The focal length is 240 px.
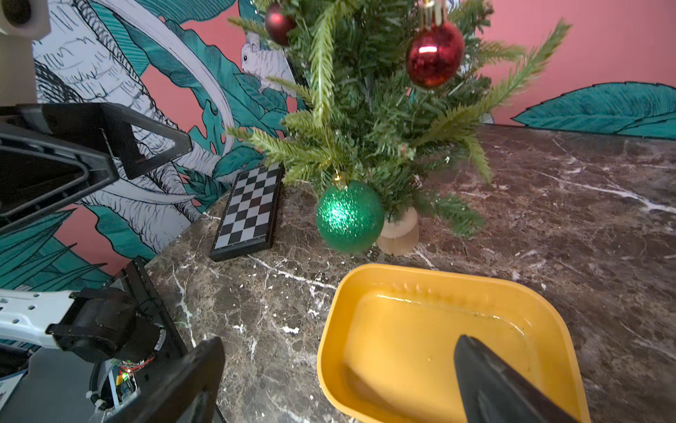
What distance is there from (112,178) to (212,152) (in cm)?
63.0

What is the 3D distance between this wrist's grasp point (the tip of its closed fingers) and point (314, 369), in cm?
28.2

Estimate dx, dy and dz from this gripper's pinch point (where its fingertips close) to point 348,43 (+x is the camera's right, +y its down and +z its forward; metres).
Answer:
(0.010, -0.186, 0.103)

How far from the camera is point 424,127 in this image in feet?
0.741

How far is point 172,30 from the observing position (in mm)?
552

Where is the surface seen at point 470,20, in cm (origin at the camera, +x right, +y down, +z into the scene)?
(10.3, -14.0, 18.0)

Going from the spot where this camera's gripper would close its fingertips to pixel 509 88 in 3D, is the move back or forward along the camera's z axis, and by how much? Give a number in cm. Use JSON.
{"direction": "forward", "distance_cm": 9.0}

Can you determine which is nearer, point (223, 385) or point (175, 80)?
point (223, 385)

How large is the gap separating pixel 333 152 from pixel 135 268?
2.202 feet

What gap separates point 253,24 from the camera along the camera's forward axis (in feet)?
0.647

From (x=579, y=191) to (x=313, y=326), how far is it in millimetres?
465

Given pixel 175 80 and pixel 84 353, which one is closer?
pixel 84 353

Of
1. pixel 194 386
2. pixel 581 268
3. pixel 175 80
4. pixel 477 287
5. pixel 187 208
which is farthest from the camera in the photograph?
pixel 187 208

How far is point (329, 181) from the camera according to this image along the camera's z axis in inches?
9.43

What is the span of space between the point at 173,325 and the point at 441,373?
0.471 metres

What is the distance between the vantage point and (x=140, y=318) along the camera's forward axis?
40.6 cm

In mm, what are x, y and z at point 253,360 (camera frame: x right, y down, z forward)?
(-127, 207, 367)

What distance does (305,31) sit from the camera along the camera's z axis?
16.1 centimetres

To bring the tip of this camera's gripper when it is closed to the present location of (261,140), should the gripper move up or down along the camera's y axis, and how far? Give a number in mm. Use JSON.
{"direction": "up", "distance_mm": 113}

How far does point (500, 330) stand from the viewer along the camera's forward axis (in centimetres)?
28.5

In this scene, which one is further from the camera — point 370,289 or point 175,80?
point 175,80

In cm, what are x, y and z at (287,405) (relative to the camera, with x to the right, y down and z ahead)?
(-6.4, 23.4, 31.5)

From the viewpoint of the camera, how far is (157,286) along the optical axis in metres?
0.543

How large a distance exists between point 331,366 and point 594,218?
0.420 metres

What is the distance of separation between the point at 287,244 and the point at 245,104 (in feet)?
1.564

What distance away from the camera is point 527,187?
407 mm

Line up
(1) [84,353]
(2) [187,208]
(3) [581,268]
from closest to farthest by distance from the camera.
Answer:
1. (3) [581,268]
2. (1) [84,353]
3. (2) [187,208]
